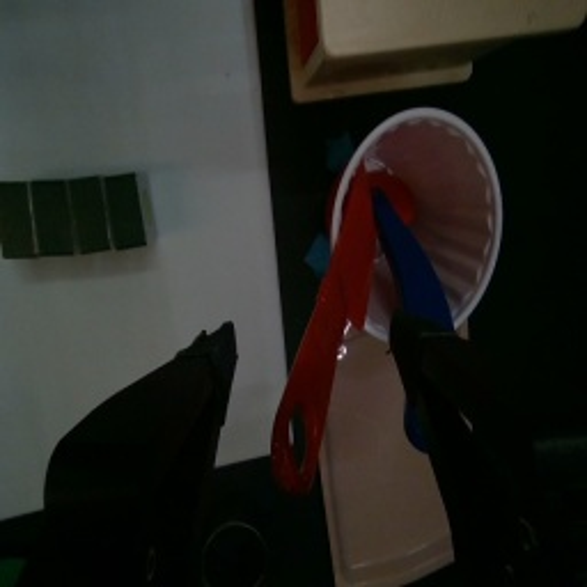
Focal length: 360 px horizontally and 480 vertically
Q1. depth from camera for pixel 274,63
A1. About 11.1 inches.

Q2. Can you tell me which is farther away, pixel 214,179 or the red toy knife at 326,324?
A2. Pixel 214,179.

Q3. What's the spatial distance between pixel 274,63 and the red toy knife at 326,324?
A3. About 7.5 inches.

